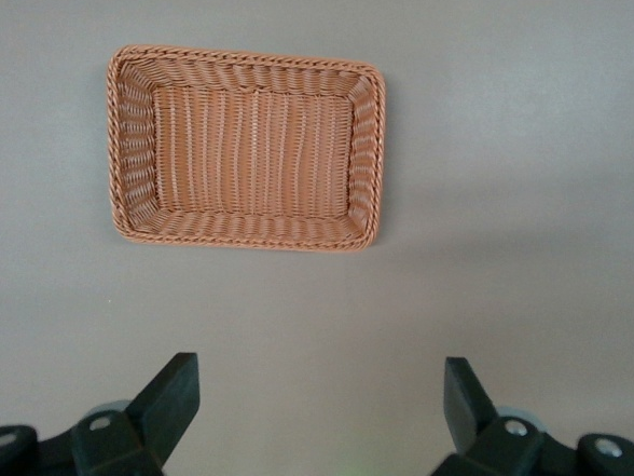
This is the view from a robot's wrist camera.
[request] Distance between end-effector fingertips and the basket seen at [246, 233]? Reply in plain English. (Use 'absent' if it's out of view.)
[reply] The gap from the gripper tips to the basket seen at [246, 233] is around 43 cm.
